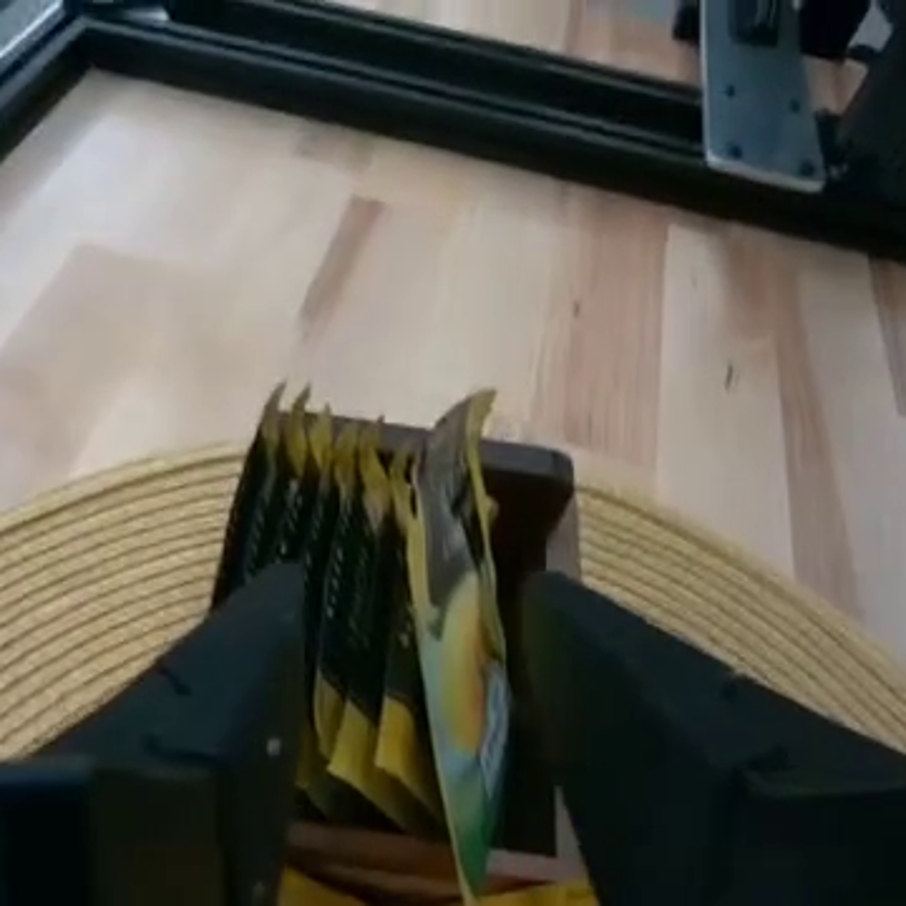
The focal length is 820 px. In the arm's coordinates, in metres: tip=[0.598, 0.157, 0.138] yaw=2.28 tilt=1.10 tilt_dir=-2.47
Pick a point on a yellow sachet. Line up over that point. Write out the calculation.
Yellow sachet: at (451, 605)
Going straight down, the gripper lands at: (402, 694)
Error right in the image ≈ 0.008 m
Error up in the image ≈ 0.014 m
Image right, in the arm's axes = (cos(yaw), sin(yaw)) = (cos(2.28), sin(2.28)) = (-0.651, 0.759)
Image up, in the arm's axes = (-sin(yaw), cos(yaw)) = (-0.759, -0.651)
Move = error right · image right + error up · image up = 0.008 · (-0.651, 0.759) + 0.014 · (-0.759, -0.651) = (-0.016, -0.003) m
Goal = tip + move = (0.598, 0.157) + (-0.016, -0.003) = (0.582, 0.154) m
Distance to move = √((-0.016)² + (-0.003)²) = 0.016 m
Already lined up (within 0.02 m)? 0.016 < 0.02, so yes
